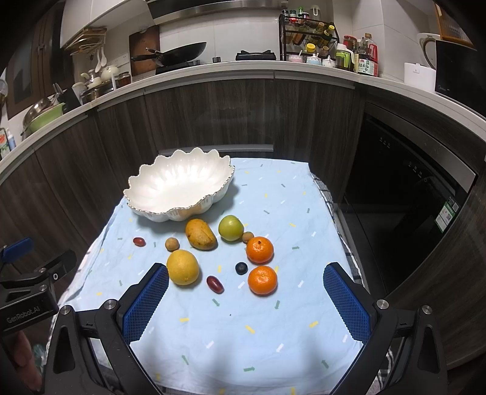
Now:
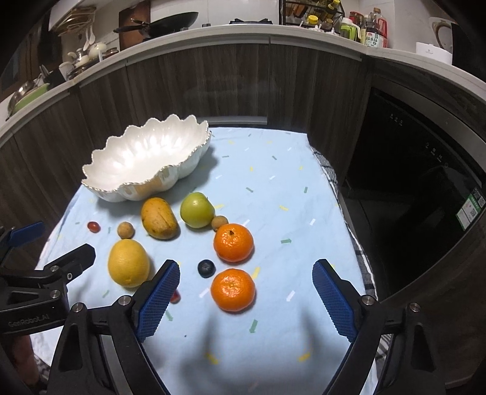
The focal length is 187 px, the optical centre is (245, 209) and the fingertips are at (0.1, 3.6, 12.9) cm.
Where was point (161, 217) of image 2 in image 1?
[204, 233]
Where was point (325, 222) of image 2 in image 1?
[323, 234]
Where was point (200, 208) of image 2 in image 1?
[235, 226]
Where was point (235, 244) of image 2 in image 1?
[263, 250]
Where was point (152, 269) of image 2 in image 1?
[200, 271]
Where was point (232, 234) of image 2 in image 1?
[260, 243]
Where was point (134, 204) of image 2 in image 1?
[176, 223]
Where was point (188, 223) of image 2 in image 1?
[225, 237]
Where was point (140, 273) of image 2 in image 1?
[195, 273]
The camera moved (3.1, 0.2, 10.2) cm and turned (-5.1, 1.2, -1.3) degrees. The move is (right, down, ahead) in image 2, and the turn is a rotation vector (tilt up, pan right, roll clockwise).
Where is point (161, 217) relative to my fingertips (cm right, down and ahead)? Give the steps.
In image 1: (204, 233)
Lens distortion: too large to triangulate
Depth by eye ≈ 23.7 cm
Right of the camera ≈ -11.5 cm
Down from the camera ≈ 1.0 cm
Offset = (right, down, depth) − fingertips = (-11.5, 1.0, 23.7) − (0.1, 3.6, 12.9) = (-11.6, -2.6, 10.8) cm
Between the fingers? no
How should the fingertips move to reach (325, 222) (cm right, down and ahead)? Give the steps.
In image 1: (323, 234)
Lens distortion: small
Corrected for the turn = (323, 234) rotated by (5.1, -1.2, 1.3) degrees = (317, 219)
Disparity in x = 317 − 325 = -8 px, too small to triangulate
Depth by eye ≈ 25.2 cm
Right of the camera ≈ 11.4 cm
Down from the camera ≈ 1.9 cm
Offset = (right, down, depth) − fingertips = (11.4, 1.9, 25.2) − (0.1, 3.6, 12.9) = (11.3, -1.7, 12.3) cm
Between the fingers? no
